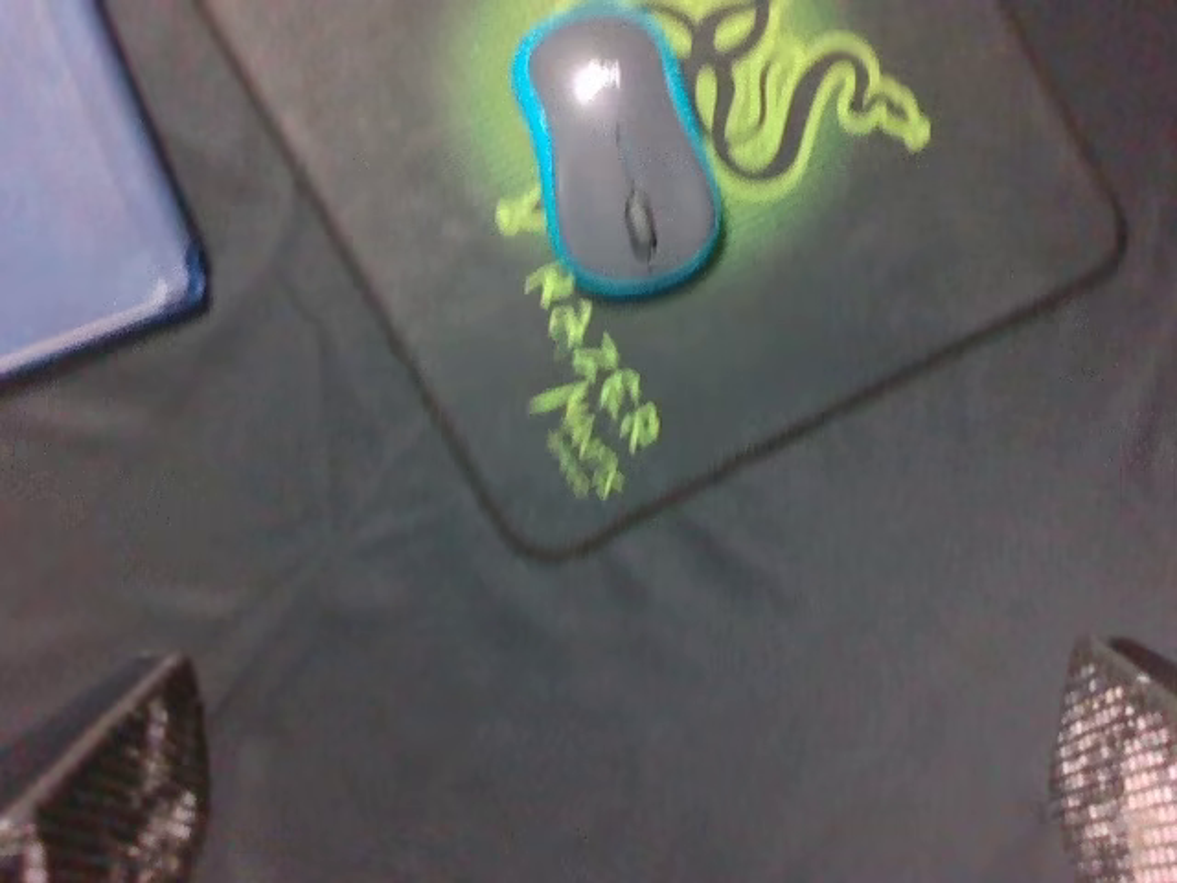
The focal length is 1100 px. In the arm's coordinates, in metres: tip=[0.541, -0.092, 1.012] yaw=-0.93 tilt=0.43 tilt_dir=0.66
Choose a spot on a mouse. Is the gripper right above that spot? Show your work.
Mouse: at (628, 179)
Spot straight below the gripper: (603, 560)
Offset right in the image ≈ 0.009 m
Offset up in the image ≈ 0.126 m
Image right, in the arm's axes = (cos(yaw), sin(yaw)) = (cos(-0.93), sin(-0.93)) = (0.598, -0.802)
Image up, in the arm's axes = (-sin(yaw), cos(yaw)) = (0.802, 0.598)
Move = offset right * image right + offset up * image up = 0.009 * (0.598, -0.802) + 0.126 * (0.802, 0.598) = (0.106, 0.068) m
Goal = tip + move = (0.541, -0.092) + (0.106, 0.068) = (0.647, -0.024) m
Distance to move = sqrt(0.106^2 + 0.068^2) = 0.126 m
Lined up (within 0.02 m)? 0.126 >= 0.02, so no
